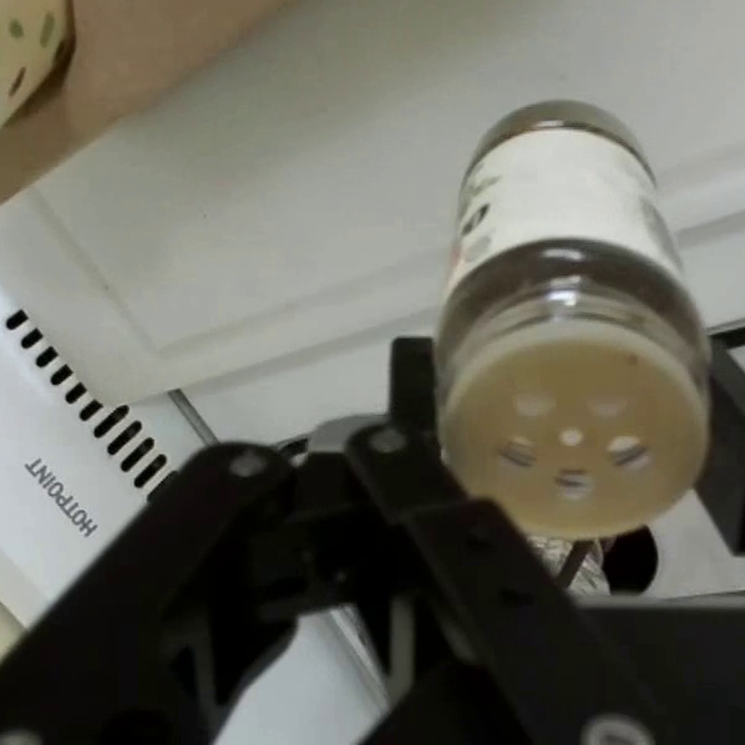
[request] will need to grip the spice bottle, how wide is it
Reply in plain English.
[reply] Probably around 4.2 centimetres.
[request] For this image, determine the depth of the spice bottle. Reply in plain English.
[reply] Depth: 13.5 centimetres.
